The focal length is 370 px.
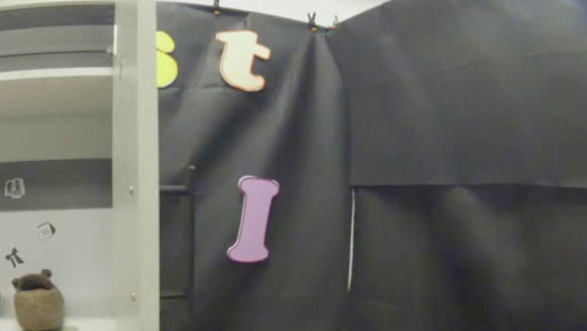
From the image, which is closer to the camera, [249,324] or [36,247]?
[36,247]

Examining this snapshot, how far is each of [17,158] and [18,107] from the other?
149 millimetres

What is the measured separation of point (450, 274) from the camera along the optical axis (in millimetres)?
957

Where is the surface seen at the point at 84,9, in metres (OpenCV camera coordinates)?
(-0.317, -0.340, 0.512)

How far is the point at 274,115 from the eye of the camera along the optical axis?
1289mm

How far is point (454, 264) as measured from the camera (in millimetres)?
951

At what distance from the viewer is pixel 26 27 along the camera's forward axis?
0.509 meters

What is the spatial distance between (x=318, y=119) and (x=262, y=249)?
22.75 inches

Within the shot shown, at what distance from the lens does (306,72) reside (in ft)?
4.574

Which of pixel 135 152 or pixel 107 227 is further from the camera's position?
pixel 107 227

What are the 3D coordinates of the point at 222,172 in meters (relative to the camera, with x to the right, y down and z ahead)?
(-0.231, 0.027, 1.155)

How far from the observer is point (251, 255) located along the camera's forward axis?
3.757ft

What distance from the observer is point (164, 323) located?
0.958m

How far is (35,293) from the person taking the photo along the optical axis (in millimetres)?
377

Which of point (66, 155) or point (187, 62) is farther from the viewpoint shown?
point (187, 62)

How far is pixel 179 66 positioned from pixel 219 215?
1.960 ft

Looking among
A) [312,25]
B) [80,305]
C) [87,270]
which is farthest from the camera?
[312,25]

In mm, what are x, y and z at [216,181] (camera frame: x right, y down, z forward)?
(-247, 60, 1137)

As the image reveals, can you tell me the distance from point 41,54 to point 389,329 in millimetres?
1349

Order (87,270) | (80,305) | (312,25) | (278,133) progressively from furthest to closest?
(312,25), (278,133), (87,270), (80,305)

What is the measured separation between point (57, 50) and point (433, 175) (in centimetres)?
105.7

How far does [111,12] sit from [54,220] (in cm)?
51.2

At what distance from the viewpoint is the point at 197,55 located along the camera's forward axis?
1222mm
